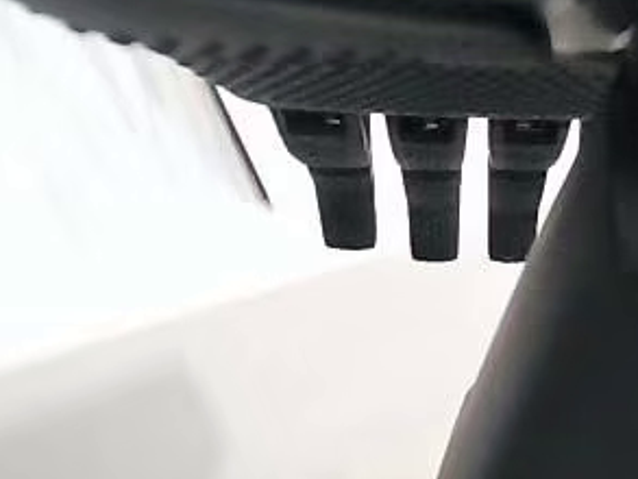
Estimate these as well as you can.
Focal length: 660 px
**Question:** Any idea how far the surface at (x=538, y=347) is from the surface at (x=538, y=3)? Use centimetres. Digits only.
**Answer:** 3.1

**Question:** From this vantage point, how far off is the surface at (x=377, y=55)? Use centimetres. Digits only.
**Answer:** 6.3

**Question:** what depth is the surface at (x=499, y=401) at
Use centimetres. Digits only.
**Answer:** 6.8

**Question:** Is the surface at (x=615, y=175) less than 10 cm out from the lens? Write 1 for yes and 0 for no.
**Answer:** 1

